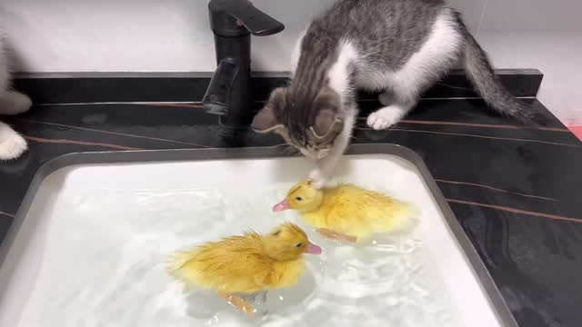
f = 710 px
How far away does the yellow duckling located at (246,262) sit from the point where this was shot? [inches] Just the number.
26.8
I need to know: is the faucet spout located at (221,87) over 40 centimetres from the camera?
Yes
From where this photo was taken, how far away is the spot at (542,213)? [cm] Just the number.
75.6
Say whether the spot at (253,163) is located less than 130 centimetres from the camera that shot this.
Yes
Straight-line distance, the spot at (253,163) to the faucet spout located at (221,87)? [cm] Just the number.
11.7
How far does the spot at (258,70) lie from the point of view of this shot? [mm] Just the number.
876
